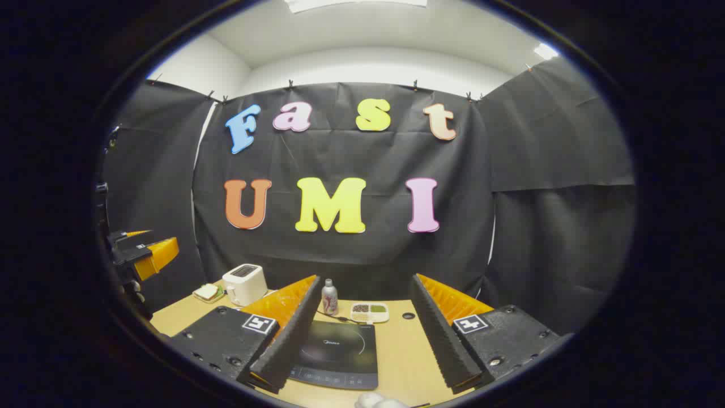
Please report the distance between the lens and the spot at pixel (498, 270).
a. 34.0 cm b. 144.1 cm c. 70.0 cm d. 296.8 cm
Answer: c
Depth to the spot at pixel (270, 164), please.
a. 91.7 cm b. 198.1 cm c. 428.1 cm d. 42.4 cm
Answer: a
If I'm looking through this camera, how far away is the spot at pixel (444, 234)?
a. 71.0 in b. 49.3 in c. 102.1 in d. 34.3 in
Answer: d
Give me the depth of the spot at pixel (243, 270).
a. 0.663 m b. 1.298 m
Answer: a
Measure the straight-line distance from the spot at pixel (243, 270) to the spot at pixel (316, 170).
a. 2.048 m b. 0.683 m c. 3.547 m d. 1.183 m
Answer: b
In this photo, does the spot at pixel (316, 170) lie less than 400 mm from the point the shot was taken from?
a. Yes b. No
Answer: b
